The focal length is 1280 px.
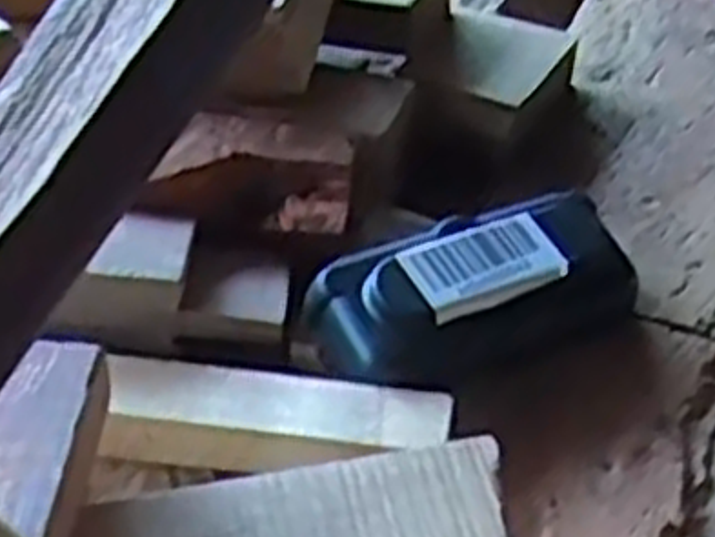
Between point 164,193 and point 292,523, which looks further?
point 164,193

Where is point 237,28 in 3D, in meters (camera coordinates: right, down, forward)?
(-0.020, -0.041, 0.221)

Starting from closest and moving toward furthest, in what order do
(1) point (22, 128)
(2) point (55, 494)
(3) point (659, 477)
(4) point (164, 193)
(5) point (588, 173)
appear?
(1) point (22, 128) → (2) point (55, 494) → (3) point (659, 477) → (4) point (164, 193) → (5) point (588, 173)

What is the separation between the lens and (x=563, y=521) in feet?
1.216

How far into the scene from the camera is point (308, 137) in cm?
45.1

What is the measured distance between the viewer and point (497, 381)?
39.1 cm

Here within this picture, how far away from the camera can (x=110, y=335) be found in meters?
0.404

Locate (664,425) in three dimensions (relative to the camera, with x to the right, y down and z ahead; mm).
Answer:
(97, 49, 397)

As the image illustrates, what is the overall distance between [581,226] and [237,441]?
0.136 meters

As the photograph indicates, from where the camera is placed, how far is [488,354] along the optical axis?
39.3 cm

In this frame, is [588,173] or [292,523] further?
[588,173]

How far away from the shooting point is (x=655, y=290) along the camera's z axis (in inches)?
17.46

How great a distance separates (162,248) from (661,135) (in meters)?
0.215

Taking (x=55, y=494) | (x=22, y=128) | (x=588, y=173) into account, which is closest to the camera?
(x=22, y=128)

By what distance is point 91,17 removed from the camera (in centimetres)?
21.5

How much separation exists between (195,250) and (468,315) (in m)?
0.093

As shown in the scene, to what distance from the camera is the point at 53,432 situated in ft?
1.014

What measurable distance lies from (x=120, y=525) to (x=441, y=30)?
274 mm

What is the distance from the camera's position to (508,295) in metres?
0.397

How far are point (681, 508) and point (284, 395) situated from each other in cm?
12.3

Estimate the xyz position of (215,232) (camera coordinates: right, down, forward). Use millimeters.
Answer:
(-47, -12, 430)

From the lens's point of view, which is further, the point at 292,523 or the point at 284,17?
the point at 284,17

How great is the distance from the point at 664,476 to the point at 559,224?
0.306 ft
